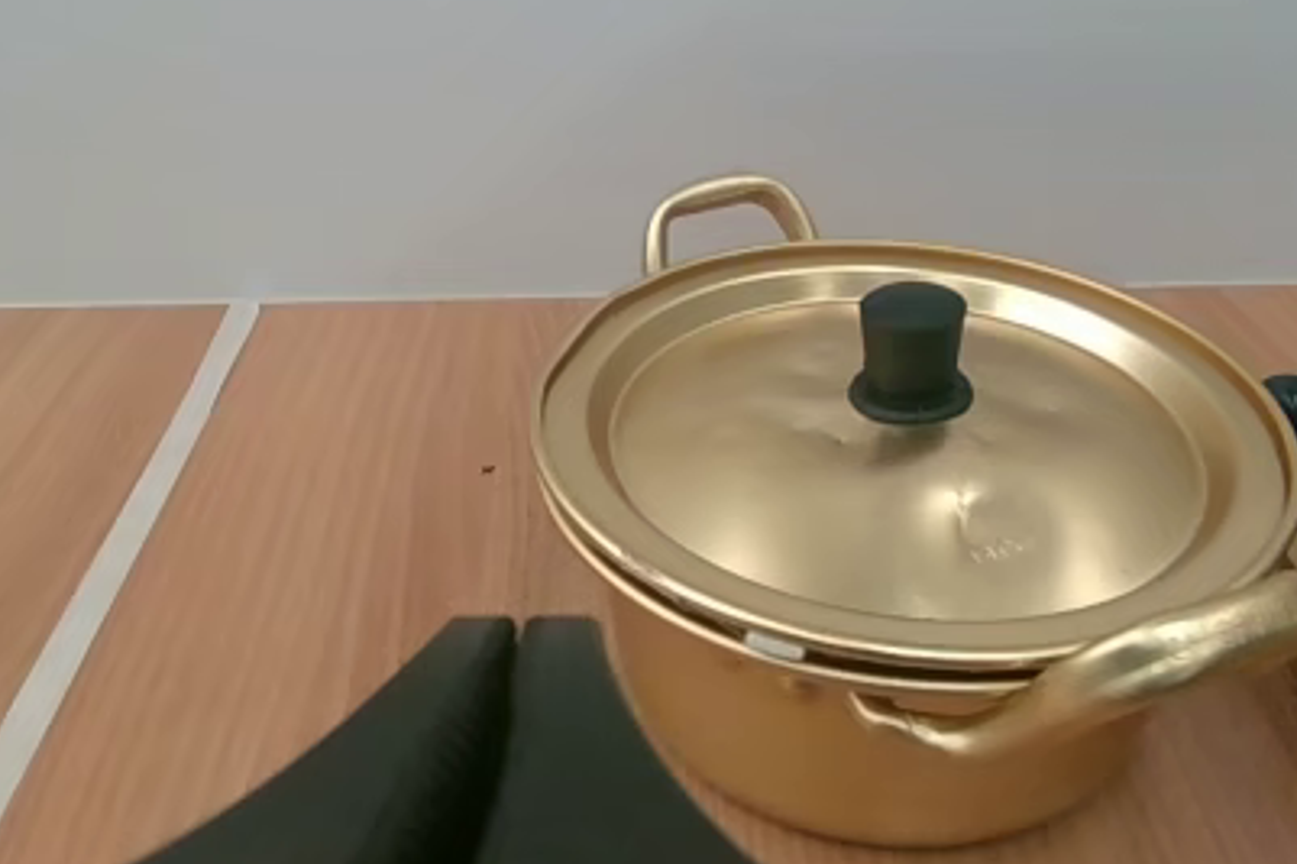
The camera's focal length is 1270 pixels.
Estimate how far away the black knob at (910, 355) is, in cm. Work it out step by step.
Actual size ≈ 3.2 cm
Opposite edges: (910, 283), (910, 425)
Apparent size = 425 - 283 = 142 px
Distance from the camera = focal length * actual size / apparent size = 1270 * 3.2 / 142 = 28.6 cm
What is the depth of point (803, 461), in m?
0.272
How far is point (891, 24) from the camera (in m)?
0.446
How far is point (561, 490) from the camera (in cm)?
26.3
